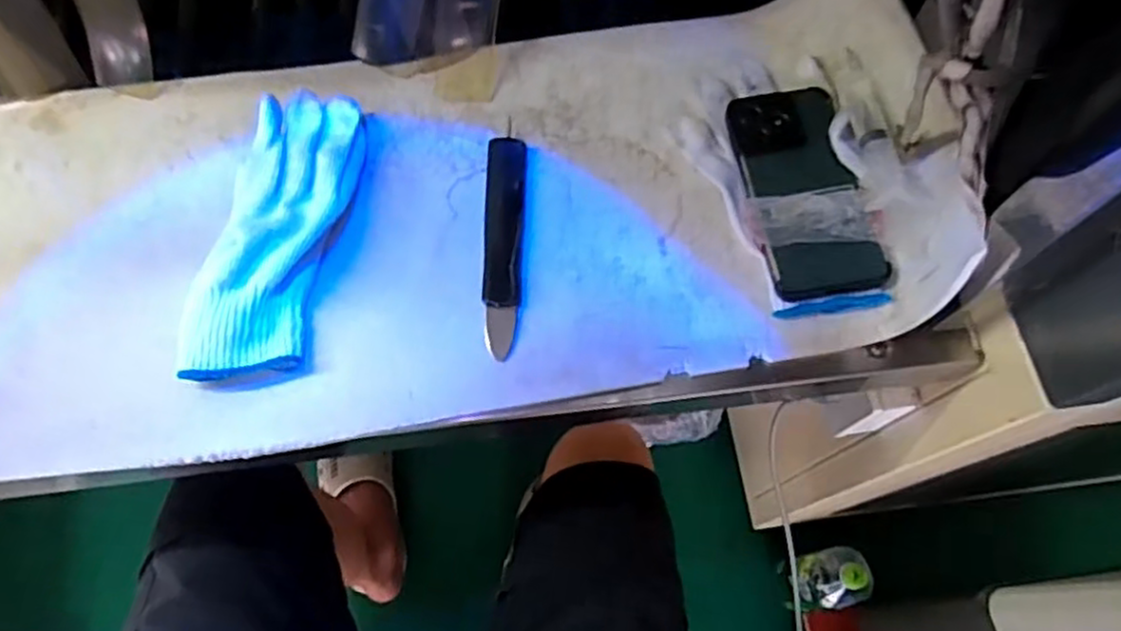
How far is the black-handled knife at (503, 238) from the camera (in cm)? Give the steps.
Opposite edges: (508, 118), (497, 361)
True span across the view ≈ 17.2 cm
Span in pixels = √((508 - 497)² + (361 - 118)²) = 243 px
Focal length ≈ 720 px
Distance = focal length · true span / span in pixels = 720 · 17.2 / 243 = 51.0 cm
